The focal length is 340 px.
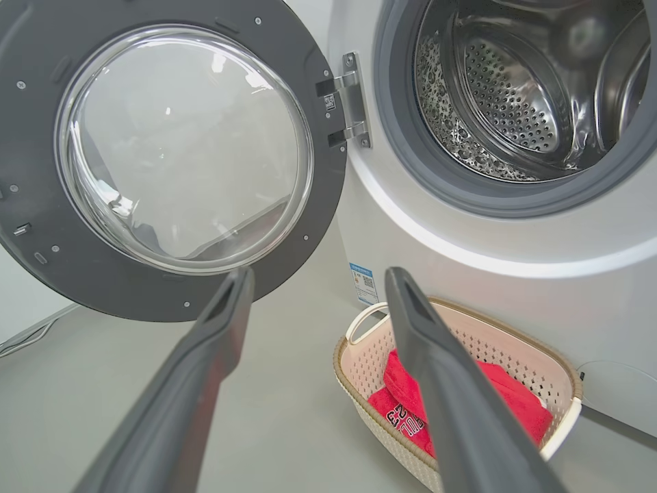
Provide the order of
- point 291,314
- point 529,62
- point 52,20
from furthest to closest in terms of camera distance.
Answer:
1. point 291,314
2. point 529,62
3. point 52,20

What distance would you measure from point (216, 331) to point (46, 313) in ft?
3.835

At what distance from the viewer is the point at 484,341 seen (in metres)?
0.525

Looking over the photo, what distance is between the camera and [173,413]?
0.059 meters

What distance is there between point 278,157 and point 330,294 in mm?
528

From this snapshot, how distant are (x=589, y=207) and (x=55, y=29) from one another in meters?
0.561

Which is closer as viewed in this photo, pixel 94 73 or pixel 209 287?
pixel 94 73

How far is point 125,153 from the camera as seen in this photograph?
33.7cm

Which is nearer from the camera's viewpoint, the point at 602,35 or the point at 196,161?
the point at 196,161

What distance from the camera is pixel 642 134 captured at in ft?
0.992

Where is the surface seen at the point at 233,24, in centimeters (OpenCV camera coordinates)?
(-10.9, -25.3, 37.0)

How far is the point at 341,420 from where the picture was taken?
578 mm

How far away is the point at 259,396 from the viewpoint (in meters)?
0.660

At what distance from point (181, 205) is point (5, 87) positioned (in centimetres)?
19.2

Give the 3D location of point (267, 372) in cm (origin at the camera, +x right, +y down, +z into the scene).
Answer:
(-13.2, 26.7, 70.7)

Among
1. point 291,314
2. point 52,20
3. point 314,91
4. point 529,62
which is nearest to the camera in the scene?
point 52,20

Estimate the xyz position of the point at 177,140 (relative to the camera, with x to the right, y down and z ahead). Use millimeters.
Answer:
(-168, -117, 360)

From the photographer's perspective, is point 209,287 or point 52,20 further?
point 209,287

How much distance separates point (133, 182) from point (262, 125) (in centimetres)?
15.9

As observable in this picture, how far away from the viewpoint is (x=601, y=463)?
0.442 metres

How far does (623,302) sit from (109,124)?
57.3 cm

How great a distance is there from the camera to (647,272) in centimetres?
34.3

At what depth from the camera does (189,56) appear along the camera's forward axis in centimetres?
34.0
